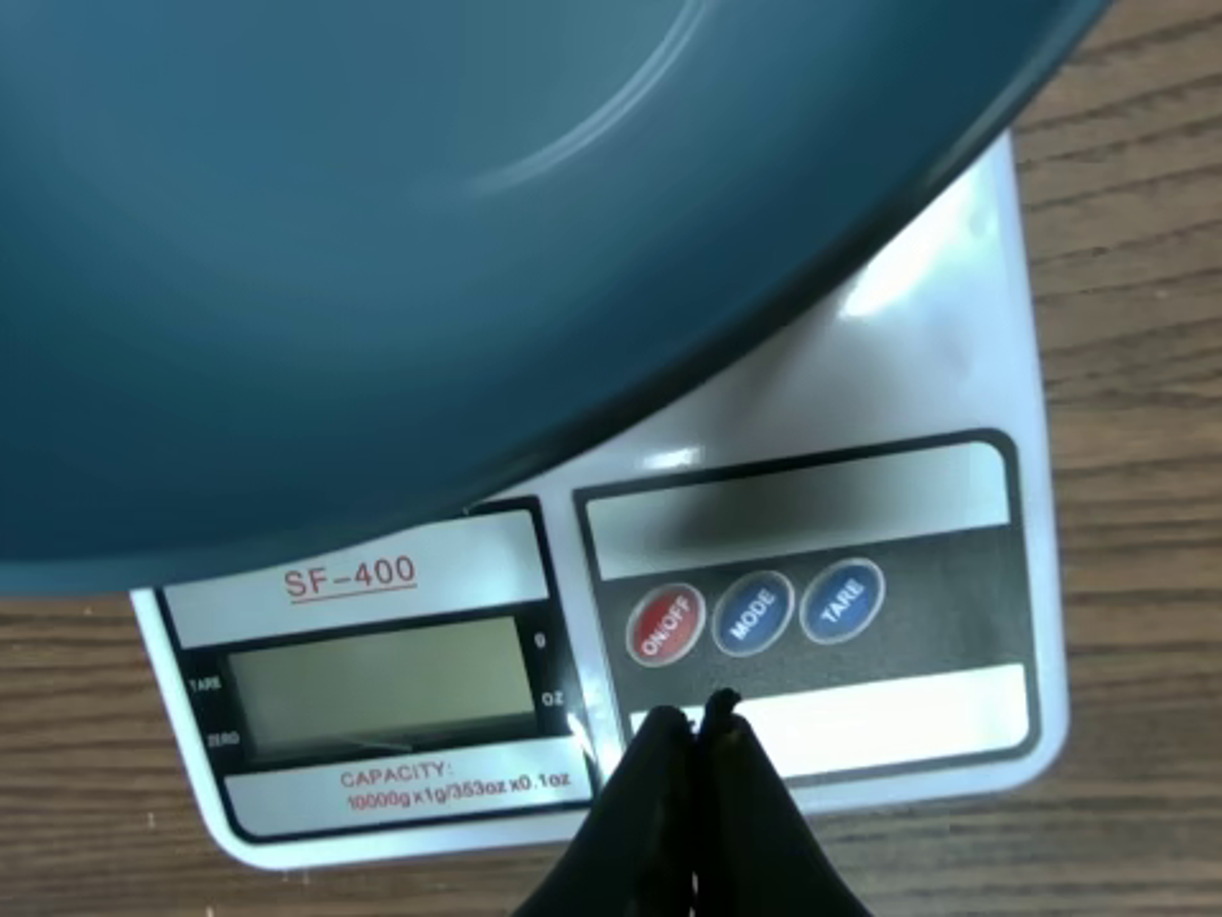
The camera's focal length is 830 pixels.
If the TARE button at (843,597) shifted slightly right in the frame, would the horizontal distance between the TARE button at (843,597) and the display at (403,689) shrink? no
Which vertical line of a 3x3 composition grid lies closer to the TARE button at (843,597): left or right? right
